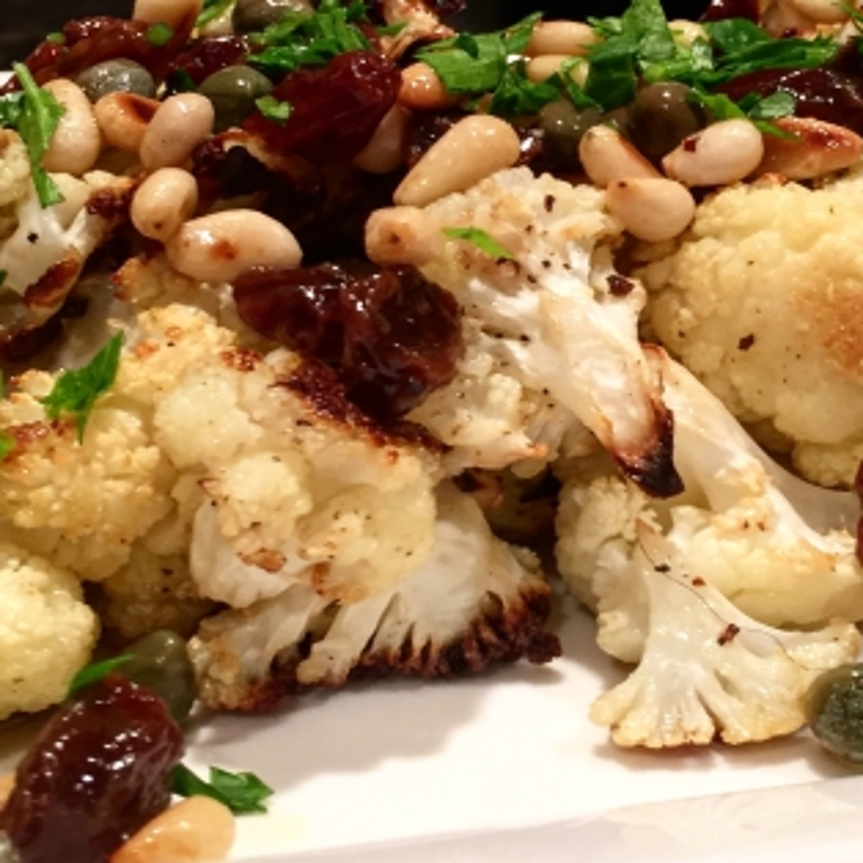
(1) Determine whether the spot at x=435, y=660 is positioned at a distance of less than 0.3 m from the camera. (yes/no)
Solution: Yes.
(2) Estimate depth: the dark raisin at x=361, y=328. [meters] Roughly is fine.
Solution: The dark raisin at x=361, y=328 sits about 0.21 m away.
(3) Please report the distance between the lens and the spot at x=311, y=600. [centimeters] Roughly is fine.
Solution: 22 cm or so.
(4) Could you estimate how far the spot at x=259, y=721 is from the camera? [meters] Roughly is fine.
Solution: About 0.21 m.
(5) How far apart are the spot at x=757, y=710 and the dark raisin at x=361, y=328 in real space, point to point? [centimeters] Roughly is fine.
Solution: It comes to 5 cm.
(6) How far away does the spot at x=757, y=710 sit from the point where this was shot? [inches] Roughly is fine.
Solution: Close to 8 in.
